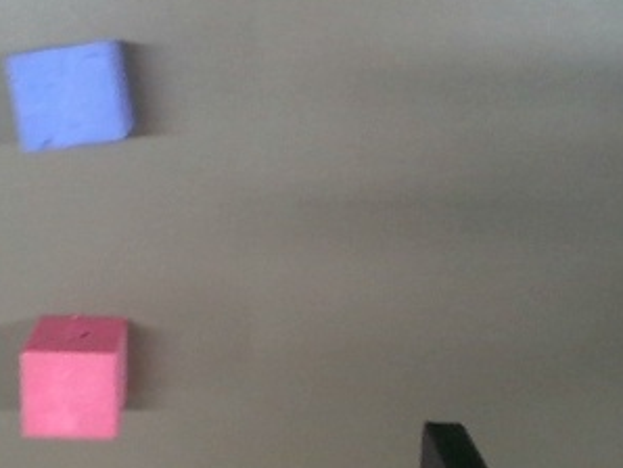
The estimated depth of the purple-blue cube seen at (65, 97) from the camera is 463 millimeters.
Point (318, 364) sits 593 millimeters from the camera.
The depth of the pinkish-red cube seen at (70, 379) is 512 millimeters.
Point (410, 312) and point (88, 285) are 227 millimeters apart.
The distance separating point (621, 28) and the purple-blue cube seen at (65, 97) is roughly 369 millimeters.
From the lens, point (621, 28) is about 554 millimeters away.
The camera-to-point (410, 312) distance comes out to 591 millimeters.
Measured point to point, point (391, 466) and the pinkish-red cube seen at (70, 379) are 251 millimeters apart.
